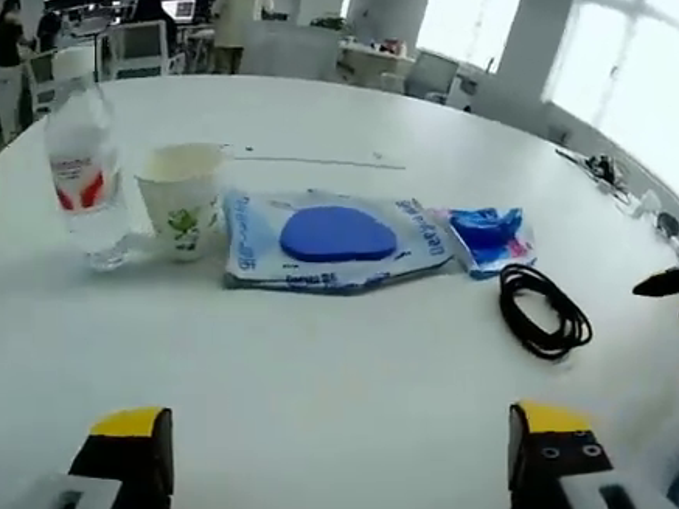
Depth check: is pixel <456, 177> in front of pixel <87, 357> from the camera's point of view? No
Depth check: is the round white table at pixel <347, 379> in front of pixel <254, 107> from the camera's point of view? Yes
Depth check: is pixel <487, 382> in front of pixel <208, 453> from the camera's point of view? No
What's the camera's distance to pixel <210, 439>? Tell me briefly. Roughly 155 millimetres from the viewpoint.
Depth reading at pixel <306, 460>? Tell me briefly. It's about 159 millimetres away.
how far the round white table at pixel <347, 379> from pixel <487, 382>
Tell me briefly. They're about 112 millimetres apart.
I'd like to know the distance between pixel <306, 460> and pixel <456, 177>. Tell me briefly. approx 488 millimetres
